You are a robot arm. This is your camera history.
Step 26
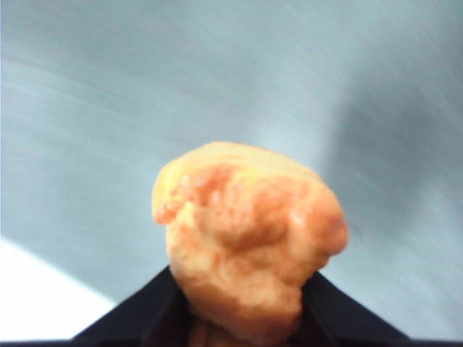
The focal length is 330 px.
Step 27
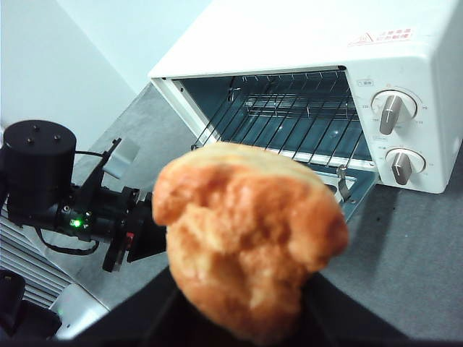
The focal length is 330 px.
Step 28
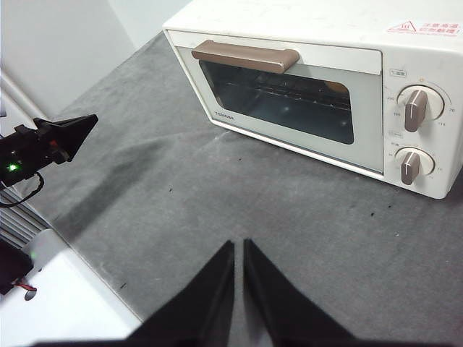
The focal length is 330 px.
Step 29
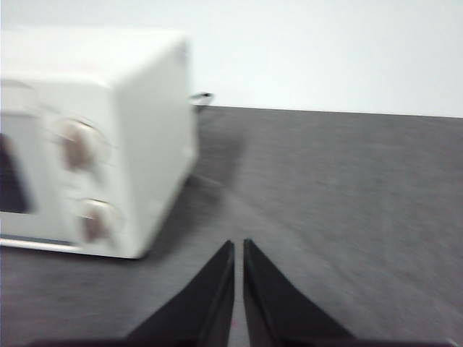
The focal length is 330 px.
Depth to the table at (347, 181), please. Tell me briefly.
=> Somewhere near 0.486 m.
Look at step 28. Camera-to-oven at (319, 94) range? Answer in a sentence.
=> The camera is 0.349 m from the oven at (319, 94).
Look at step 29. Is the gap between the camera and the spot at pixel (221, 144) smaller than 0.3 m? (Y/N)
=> N
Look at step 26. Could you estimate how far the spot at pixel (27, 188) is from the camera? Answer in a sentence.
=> It's 0.290 m away.
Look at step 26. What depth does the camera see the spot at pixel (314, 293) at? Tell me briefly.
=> 0.083 m from the camera.
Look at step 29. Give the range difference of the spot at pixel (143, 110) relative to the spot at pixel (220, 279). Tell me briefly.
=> Around 0.194 m deeper.
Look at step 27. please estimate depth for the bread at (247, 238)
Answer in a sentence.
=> The depth is 0.075 m.
